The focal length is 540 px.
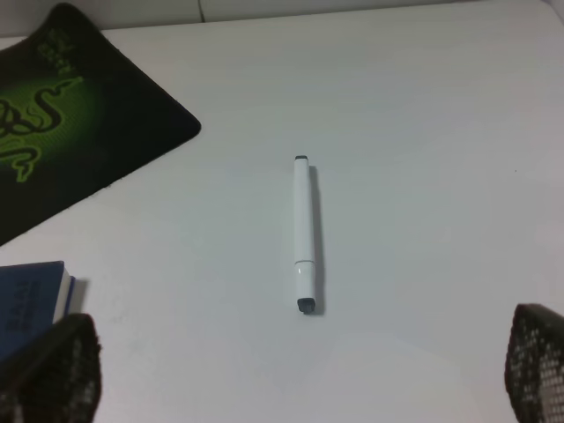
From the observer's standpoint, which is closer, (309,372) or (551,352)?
(551,352)

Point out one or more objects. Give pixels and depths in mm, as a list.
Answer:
- notebook (31, 295): 404 mm
- pen (301, 233): 436 mm

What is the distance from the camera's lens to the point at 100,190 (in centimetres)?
49.7

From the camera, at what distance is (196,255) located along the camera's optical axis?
44.7cm

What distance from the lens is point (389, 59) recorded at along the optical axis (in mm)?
606

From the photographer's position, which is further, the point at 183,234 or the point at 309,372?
the point at 183,234

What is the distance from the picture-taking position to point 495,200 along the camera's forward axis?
0.469 m

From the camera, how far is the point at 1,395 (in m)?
0.091

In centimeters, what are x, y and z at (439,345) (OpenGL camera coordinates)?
(11.1, -9.5, -38.7)

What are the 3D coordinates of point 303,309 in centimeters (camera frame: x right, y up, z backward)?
(1.5, -7.3, -40.2)

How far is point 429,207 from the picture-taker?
467 mm

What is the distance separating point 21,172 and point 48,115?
78mm

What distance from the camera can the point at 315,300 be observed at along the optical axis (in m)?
0.412

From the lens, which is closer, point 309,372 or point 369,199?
point 309,372

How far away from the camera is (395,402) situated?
0.362 m

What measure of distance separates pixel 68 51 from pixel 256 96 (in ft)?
0.753

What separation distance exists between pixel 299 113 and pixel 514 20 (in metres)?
0.301

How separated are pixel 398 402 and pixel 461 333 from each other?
71 mm
